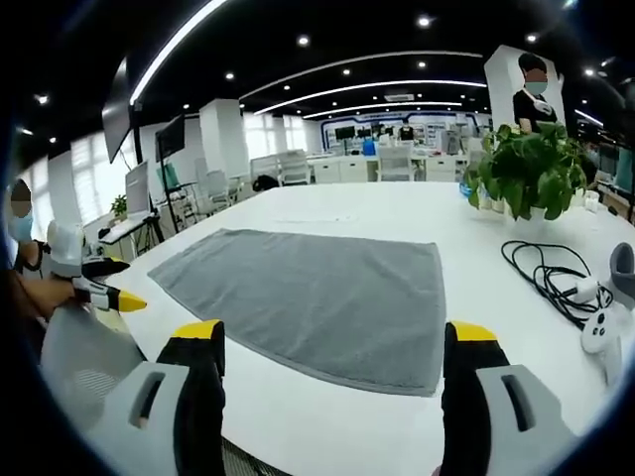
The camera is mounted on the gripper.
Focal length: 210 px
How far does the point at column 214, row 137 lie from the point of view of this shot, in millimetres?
3772 mm
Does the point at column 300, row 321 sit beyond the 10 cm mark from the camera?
yes
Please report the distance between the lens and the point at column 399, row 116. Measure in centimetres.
549.8 cm
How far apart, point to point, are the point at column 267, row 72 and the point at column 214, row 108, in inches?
54.5 in
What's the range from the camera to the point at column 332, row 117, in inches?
234.0 in
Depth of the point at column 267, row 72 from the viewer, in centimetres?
332.5 cm
